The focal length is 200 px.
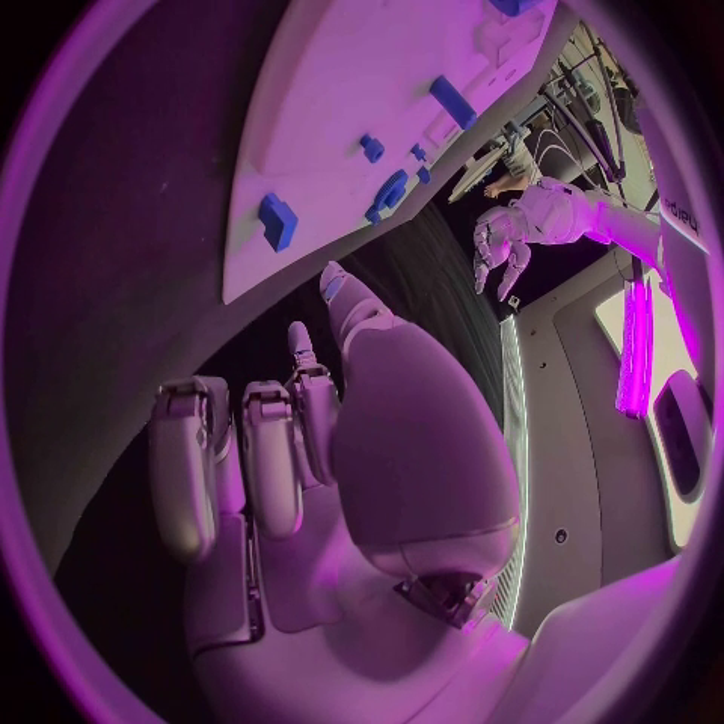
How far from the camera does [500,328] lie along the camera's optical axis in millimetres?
2391

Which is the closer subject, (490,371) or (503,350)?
(490,371)

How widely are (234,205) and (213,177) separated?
21mm

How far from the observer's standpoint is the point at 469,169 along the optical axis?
1140mm

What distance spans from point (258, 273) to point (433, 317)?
1180mm

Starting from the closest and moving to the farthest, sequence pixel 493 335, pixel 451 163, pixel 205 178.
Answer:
1. pixel 205 178
2. pixel 451 163
3. pixel 493 335

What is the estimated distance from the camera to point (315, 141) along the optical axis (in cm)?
8.1

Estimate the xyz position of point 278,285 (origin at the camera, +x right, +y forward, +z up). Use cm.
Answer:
(-10.2, 25.0, 8.1)

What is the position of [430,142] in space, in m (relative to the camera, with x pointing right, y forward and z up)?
(0.103, 0.208, 0.244)

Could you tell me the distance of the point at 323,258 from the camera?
0.320 meters

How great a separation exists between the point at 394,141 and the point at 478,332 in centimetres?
191.4

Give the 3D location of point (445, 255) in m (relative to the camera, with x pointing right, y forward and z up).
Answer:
(0.849, 1.722, 0.808)

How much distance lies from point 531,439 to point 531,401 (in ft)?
1.109

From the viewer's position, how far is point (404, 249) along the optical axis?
1216 millimetres

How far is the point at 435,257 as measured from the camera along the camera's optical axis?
152.1 cm

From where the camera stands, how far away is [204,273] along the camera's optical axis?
0.381 ft

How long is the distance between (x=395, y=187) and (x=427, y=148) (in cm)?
7.6

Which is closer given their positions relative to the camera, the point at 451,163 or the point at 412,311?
the point at 451,163

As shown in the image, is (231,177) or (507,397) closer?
(231,177)

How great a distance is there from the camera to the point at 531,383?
5.044ft

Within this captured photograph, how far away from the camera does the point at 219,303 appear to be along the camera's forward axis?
0.161 metres

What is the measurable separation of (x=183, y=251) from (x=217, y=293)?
64mm

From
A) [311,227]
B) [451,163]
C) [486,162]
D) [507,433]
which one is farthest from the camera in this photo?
[507,433]
